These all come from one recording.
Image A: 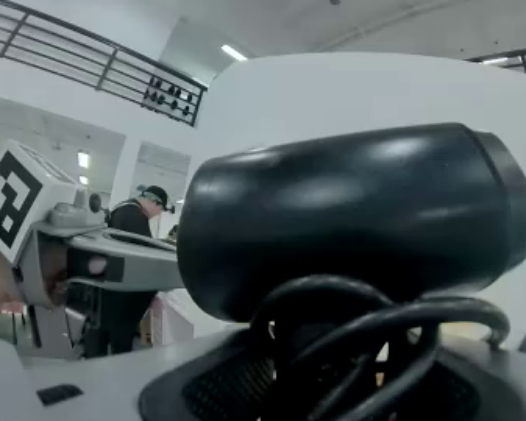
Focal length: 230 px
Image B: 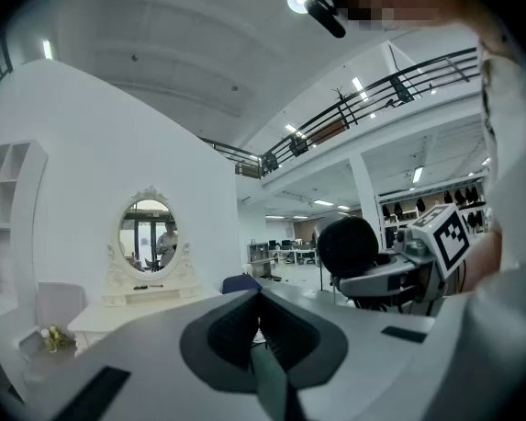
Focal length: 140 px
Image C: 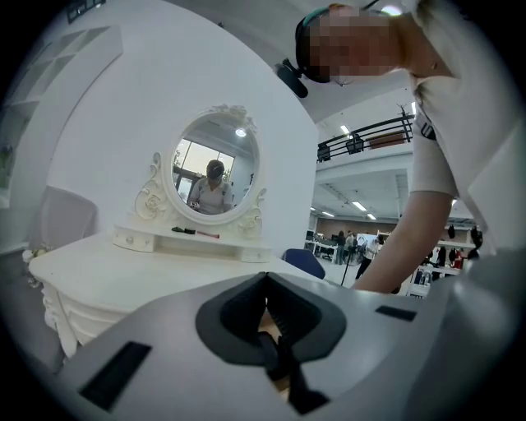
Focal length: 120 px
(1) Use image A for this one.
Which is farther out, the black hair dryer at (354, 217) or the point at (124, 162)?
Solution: The point at (124, 162) is farther.
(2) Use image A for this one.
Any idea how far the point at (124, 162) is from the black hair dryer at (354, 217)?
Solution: Best guess: 3.64m.
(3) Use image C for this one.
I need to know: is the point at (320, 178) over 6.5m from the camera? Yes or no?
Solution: No
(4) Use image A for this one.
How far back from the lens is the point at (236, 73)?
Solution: It's 2.99m away.
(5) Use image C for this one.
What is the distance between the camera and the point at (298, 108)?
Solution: The point at (298, 108) sits about 0.93m away.
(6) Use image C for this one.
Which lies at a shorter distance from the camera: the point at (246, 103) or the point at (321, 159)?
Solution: Should be the point at (246, 103).
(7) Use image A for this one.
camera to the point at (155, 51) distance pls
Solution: Approximately 3.54m.
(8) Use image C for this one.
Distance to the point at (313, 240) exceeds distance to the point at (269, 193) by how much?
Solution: Roughly 4.79m.
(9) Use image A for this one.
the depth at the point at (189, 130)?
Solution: It's 3.50m away.
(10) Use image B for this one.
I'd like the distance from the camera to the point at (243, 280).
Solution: Roughly 1.21m from the viewpoint.
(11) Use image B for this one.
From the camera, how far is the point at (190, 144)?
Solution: It's about 1.21m away.
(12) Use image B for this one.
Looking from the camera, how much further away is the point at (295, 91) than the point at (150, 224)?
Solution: Roughly 2.66m.
